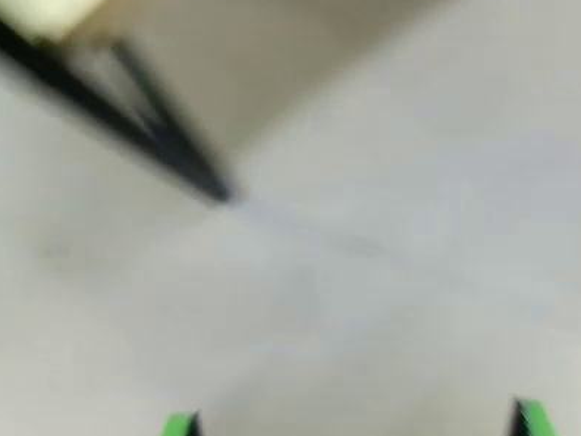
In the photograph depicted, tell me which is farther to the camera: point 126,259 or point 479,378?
point 126,259

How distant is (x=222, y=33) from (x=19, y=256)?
166 mm

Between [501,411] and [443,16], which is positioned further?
[443,16]

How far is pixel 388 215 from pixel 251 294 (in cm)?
7.5

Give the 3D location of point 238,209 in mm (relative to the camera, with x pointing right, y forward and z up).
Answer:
(-25, 257, 4)

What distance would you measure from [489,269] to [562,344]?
2.05 inches

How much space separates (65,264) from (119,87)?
0.101 meters

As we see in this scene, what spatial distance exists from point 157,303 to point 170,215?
0.044 metres

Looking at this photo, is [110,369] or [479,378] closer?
[479,378]

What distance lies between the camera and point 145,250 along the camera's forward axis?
0.857ft

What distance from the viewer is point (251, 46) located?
0.887ft

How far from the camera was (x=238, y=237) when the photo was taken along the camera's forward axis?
10.05 inches

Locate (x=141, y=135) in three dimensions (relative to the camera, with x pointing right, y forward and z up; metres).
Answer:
(-0.073, 0.252, 0.041)

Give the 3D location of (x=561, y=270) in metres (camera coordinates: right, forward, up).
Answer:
(0.129, 0.229, -0.023)

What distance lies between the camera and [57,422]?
255 millimetres

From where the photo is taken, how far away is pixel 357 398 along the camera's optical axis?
23.6 cm

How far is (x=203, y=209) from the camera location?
10.24 inches

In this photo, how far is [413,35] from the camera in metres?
0.258

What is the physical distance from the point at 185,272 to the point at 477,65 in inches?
7.04

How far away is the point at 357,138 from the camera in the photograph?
25.4cm

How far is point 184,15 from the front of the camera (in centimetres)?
28.1
